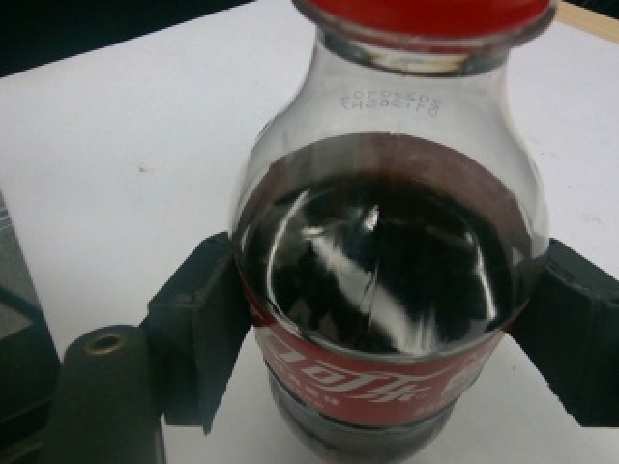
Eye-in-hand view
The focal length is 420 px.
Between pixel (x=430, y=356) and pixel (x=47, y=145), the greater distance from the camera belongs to pixel (x=47, y=145).
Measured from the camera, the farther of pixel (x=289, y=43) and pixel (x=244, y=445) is pixel (x=289, y=43).
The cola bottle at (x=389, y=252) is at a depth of 0.07 metres.
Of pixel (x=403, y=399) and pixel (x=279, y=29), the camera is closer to pixel (x=403, y=399).
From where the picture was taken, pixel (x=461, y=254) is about 0.07 metres away.
